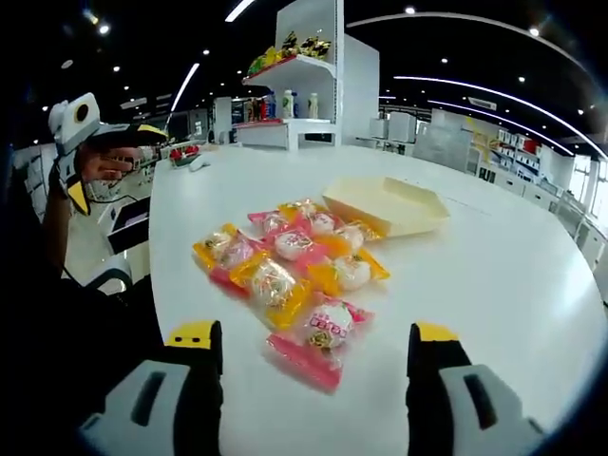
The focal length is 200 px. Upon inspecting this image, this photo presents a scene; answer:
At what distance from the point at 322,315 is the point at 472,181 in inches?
33.72

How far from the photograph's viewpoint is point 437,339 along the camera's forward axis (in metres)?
0.07

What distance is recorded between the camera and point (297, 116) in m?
1.14

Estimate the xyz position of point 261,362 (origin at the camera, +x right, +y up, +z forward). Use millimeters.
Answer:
(-35, -90, 111)

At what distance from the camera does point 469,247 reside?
0.750 feet

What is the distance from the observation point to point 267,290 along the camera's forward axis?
15.0cm

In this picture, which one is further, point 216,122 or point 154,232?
point 216,122

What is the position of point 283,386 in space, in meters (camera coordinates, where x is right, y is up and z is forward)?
(-0.018, -0.098, 0.097)

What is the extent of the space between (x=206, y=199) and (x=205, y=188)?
9.7 cm

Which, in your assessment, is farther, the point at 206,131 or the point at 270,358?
the point at 206,131

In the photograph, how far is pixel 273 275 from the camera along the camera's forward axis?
0.16 m

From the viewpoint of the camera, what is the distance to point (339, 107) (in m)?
1.03

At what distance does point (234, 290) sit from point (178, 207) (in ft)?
0.94

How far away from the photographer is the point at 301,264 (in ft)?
0.61

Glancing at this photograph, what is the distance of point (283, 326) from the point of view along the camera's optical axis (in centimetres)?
13.3

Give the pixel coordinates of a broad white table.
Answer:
(494, 275)

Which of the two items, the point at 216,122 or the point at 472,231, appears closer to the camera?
the point at 472,231
